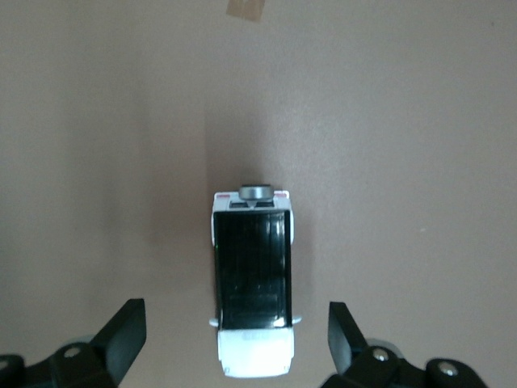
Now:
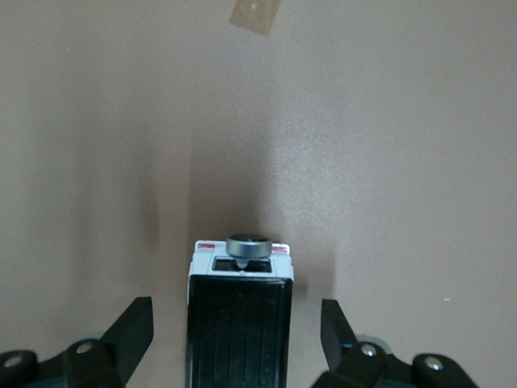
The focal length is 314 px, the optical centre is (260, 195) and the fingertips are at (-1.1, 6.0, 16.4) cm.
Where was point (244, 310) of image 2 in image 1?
[256, 235]
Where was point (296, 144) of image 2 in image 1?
[289, 110]
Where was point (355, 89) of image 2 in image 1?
[335, 60]
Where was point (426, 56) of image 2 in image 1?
[393, 26]
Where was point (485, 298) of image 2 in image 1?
[455, 227]
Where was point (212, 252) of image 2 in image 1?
[228, 198]
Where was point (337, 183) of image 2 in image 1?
[325, 140]
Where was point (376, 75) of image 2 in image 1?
[351, 47]
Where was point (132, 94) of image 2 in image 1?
[152, 81]
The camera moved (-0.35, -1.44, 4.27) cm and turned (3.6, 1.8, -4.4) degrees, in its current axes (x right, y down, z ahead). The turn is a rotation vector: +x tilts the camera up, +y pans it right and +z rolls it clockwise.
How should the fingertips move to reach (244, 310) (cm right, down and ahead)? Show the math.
Match in image 1: (256, 235)
Lens distortion: small
Without the rotation = (256, 235) rotated by (-3.6, -1.8, 4.4) degrees = (242, 254)
Shift in y = 254 - 310 = -56 px
Pixels from centre = 254 - 195 = 59 px
Depth = (focal length * move down - pixels from centre * move ahead) / shift = (314 * (-1.44) - 59 * 4.27) / (-56) = (-452.16 - 251.93) / (-56) = -704.09 / (-56) = 12.6 cm
Right of the camera = (x - centre x) * depth / focal length = (244 - 260) * 12.6 / 314 = -0.6 cm
Down from the camera = (y - centre y) * depth / focal length = (310 - 195) * 12.6 / 314 = 4.6 cm
Offset = (right, down, depth) - fingertips = (-0.6, 4.6, 12.6) - (-1.1, 6.0, 16.4) = (0.5, -1.4, -3.8) cm
Would closing now pinch that exact spot? maybe
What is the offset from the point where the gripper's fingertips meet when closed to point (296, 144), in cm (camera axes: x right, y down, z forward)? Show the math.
Match in image 1: (289, 110)
Lens distortion: small
Without the rotation = (289, 110) rotated by (-3.6, -1.8, 4.4) degrees = (284, 133)
Shift in x = 284 - 296 = -12 px
Pixels from centre = 284 - 260 = 24 px
Depth = (focal length * move right - pixels from centre * move ahead) / shift = (314 * (-0.35) - 24 * 4.27) / (-12) = (-109.9 - 102.48) / (-12) = -212.38 / (-12) = 17.7 cm
Right of the camera = (x - centre x) * depth / focal length = (296 - 260) * 17.7 / 314 = 2.0 cm
Down from the camera = (y - centre y) * depth / focal length = (144 - 195) * 17.7 / 314 = -2.9 cm
Offset = (right, down, depth) - fingertips = (2.0, -2.9, 17.7) - (-1.1, 6.0, 16.4) = (3.1, -8.9, 1.3) cm
Would closing now pinch that exact spot? no
